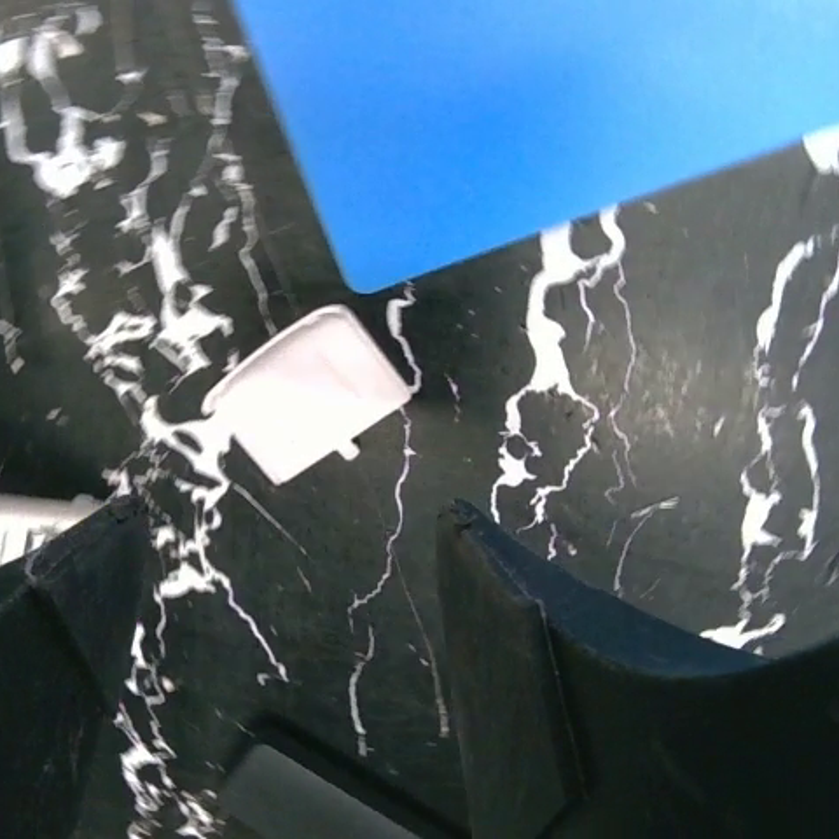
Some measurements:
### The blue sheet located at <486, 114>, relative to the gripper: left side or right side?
The side of the gripper that the blue sheet located at <486, 114> is on is the right.

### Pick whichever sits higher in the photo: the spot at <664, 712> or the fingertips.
The fingertips are higher in the photo.

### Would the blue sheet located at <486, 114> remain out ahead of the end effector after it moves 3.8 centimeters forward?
yes

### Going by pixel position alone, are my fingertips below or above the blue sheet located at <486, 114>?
The fingertips appear below the blue sheet located at <486, 114> in the shot.

